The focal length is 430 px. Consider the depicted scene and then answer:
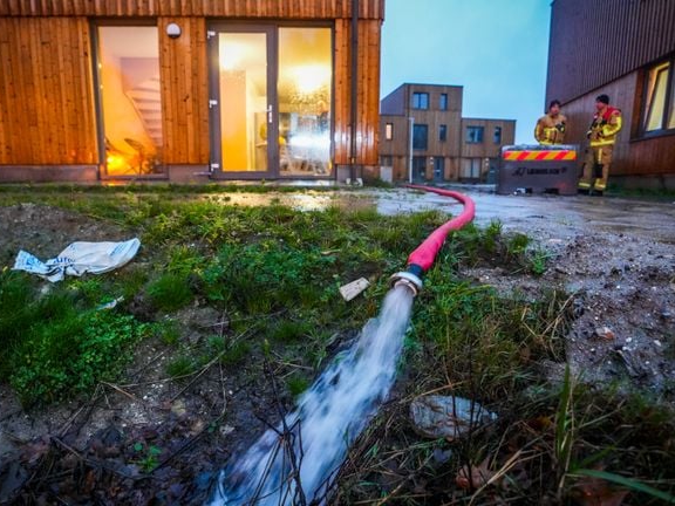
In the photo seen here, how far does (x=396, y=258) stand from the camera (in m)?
3.02

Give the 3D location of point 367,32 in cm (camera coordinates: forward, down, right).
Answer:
(913, -466, 62)

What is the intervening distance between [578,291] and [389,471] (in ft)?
4.96

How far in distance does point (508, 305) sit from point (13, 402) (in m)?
2.62

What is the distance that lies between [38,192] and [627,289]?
23.3 feet

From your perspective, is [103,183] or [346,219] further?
[103,183]

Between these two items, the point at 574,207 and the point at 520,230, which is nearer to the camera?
the point at 520,230

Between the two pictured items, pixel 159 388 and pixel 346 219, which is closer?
pixel 159 388

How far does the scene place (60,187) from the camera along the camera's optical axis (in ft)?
22.8

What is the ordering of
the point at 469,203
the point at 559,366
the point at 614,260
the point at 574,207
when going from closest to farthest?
1. the point at 559,366
2. the point at 614,260
3. the point at 469,203
4. the point at 574,207

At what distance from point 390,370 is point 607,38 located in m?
16.1

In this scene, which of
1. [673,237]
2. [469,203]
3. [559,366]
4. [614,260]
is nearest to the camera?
[559,366]

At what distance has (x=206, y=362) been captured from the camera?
228 cm

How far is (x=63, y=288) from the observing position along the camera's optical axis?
286 cm

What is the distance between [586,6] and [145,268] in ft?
59.6

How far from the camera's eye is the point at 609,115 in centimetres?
976

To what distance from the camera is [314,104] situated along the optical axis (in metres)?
9.46

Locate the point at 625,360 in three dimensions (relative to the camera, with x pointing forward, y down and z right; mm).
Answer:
(1905, 461, 1233)

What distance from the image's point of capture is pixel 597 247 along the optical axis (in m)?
3.08

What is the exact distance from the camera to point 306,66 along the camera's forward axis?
9.36 meters

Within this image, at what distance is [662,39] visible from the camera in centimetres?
1121

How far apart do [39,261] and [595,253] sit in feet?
13.0

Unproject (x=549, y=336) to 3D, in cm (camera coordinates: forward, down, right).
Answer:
(210, 40, 101)
